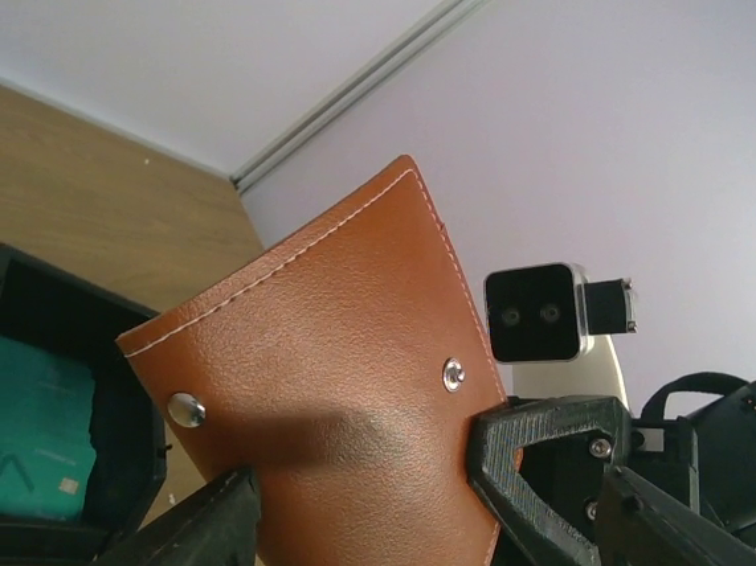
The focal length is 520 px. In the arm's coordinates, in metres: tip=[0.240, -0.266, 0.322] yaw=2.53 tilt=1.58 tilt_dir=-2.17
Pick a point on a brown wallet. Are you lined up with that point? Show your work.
Brown wallet: at (336, 364)
Where the gripper would land if lowered vertically: (318, 560)
Error right in the picture ~ -0.025 m, ignoring height (the point only appears right of the landing spot because of the viewpoint)
Error up in the picture ~ 0.019 m
Picture right, in the arm's axes = (cos(yaw), sin(yaw)) = (cos(2.53), sin(2.53)) = (-0.819, 0.574)
Picture up, in the arm's axes = (-sin(yaw), cos(yaw)) = (-0.574, -0.819)
Move = error right * picture right + error up * picture up = -0.025 * (-0.819, 0.574) + 0.019 * (-0.574, -0.819) = (0.010, -0.030) m
New position = tip + move = (0.240, -0.266) + (0.010, -0.030) = (0.250, -0.296) m
Length of the move = sqrt(0.010**2 + (-0.030)**2) = 0.032 m
Lined up (within 0.02 m)? 0.032 >= 0.02, so no
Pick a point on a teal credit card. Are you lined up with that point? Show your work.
Teal credit card: at (48, 456)
Where the gripper would land if lowered vertically: (318, 560)
Error right in the picture ~ -0.017 m
Error up in the picture ~ 0.198 m
Picture right, in the arm's axes = (cos(yaw), sin(yaw)) = (cos(2.53), sin(2.53)) = (-0.819, 0.574)
Picture up, in the arm's axes = (-sin(yaw), cos(yaw)) = (-0.574, -0.819)
Move = error right * picture right + error up * picture up = -0.017 * (-0.819, 0.574) + 0.198 * (-0.574, -0.819) = (-0.100, -0.172) m
New position = tip + move = (0.240, -0.266) + (-0.100, -0.172) = (0.140, -0.438) m
Length of the move = sqrt((-0.100)**2 + (-0.172)**2) = 0.199 m
Lined up (within 0.02 m)? 0.199 >= 0.02, so no
